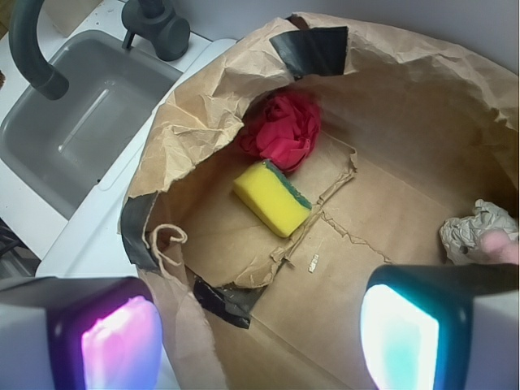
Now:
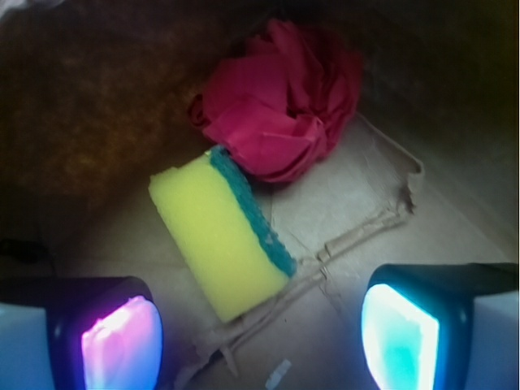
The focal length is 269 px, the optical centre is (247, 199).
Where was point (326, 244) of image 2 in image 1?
[319, 196]
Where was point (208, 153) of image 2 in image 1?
[264, 163]
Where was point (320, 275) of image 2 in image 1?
[321, 211]
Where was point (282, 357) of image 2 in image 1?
[313, 254]
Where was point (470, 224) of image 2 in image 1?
[385, 172]
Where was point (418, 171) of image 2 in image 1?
[354, 152]
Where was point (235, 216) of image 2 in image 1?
[281, 188]
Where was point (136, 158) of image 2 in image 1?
[206, 175]
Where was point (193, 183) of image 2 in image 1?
[260, 177]
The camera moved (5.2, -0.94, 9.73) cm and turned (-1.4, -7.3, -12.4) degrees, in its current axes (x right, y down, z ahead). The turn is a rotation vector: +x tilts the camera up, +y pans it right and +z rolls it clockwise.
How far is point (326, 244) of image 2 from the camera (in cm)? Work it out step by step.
In image 1: (319, 196)
Lens distortion: small
Without the rotation = (319, 196) rotated by (1.4, 7.3, 12.4) degrees = (357, 209)
Disparity in y = 209 - 244 = -35 px
Pixels from centre = 209 - 199 = 10 px
Depth = (focal length * move down - pixels from centre * move ahead) / disparity = (269 * (-0.94) - 10 * 9.73) / (-35) = (-252.86 - 97.3) / (-35) = -350.16 / (-35) = 10.0 cm
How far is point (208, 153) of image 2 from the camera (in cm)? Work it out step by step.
In image 1: (264, 163)
Lens distortion: small
Without the rotation = (264, 163) rotated by (1.4, 7.3, 12.4) degrees = (307, 164)
Disparity in x = 307 - 208 = 99 px
Pixels from centre = 307 - 247 = 60 px
Depth = (focal length * move right - pixels from centre * move ahead) / disparity = (269 * 5.2 - 60 * 9.73) / 99 = (1398.8 - 583.8) / 99 = 815 / 99 = 8.2 cm
